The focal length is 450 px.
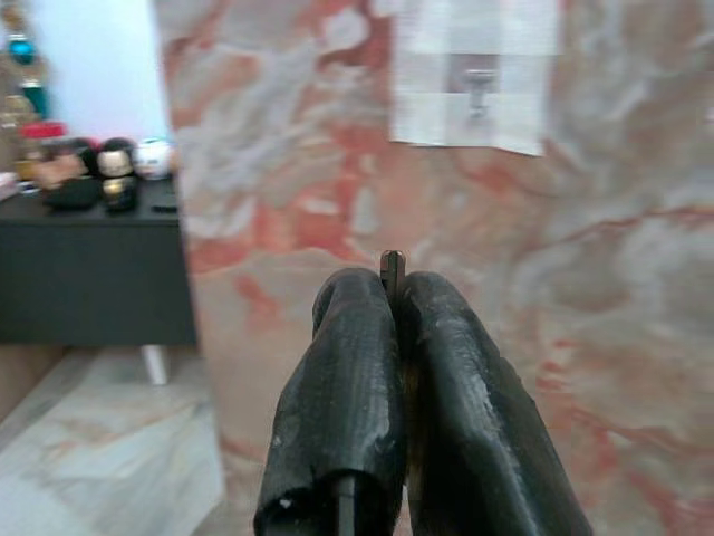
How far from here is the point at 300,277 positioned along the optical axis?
1.105ft

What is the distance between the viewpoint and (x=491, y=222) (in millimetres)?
322

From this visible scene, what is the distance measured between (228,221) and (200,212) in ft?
0.066

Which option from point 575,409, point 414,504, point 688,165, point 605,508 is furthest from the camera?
point 605,508

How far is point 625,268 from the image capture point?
338 mm

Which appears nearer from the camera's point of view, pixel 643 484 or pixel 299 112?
pixel 299 112

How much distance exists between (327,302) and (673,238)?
0.346m

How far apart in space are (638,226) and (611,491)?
0.931ft

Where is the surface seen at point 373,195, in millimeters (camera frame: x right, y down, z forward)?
(14, -47, 313)

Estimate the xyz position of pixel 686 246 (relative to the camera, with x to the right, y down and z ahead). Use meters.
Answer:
(0.251, -0.012, 0.331)

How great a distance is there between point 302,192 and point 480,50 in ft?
0.478

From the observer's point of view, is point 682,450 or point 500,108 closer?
point 500,108

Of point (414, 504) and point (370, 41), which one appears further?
point (370, 41)

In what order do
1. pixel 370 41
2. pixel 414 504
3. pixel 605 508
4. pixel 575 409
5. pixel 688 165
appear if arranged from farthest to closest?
pixel 605 508 > pixel 575 409 > pixel 688 165 > pixel 370 41 > pixel 414 504

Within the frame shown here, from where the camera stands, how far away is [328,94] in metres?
0.286

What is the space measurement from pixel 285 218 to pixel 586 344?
26.6cm

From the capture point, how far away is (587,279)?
1.120 ft

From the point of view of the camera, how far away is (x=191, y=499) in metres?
0.979

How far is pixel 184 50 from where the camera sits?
0.274m

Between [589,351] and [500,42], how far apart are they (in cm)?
25.4

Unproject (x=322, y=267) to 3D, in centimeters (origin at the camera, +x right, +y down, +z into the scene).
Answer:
(-2.2, 0.4, 33.4)

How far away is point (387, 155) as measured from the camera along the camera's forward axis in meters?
0.302

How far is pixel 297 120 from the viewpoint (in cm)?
29.2
